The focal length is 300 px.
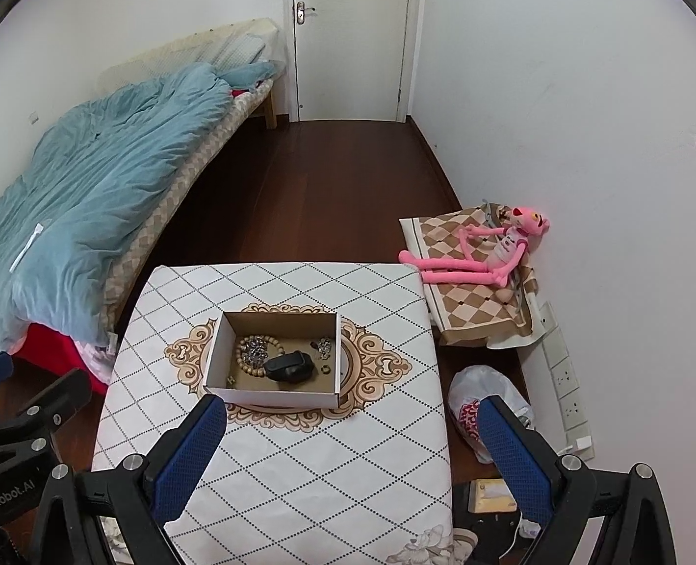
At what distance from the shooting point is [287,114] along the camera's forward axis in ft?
7.11

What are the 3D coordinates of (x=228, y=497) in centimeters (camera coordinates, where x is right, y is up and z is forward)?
(-16.5, -28.7, 31.0)

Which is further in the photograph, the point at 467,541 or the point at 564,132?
the point at 564,132

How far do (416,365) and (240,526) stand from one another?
356 mm

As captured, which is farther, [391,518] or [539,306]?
[539,306]

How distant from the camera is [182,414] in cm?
38.2

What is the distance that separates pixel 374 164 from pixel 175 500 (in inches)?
72.89

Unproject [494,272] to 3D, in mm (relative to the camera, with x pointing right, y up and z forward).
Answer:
(384, 32, 732)

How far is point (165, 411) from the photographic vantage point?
14.99 inches

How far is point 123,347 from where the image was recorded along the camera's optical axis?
44.7 cm

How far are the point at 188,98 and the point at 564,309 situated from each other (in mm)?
1642

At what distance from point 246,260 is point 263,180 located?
0.64 m

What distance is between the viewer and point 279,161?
1.74 m

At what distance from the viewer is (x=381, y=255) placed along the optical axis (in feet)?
4.02

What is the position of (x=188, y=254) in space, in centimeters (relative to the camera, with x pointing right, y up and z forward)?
(-70.7, 13.9, 120.9)

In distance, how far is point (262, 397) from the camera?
0.36 meters

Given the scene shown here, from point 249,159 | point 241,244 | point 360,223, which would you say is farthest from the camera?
point 249,159

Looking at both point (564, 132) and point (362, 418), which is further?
point (564, 132)

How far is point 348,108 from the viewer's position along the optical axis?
7.053ft

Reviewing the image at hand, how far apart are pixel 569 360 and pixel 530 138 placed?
65.0 centimetres

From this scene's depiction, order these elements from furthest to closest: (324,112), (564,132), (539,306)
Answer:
(324,112) > (539,306) > (564,132)

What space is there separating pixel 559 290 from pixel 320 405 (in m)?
0.67

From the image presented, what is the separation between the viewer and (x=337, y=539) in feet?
0.92
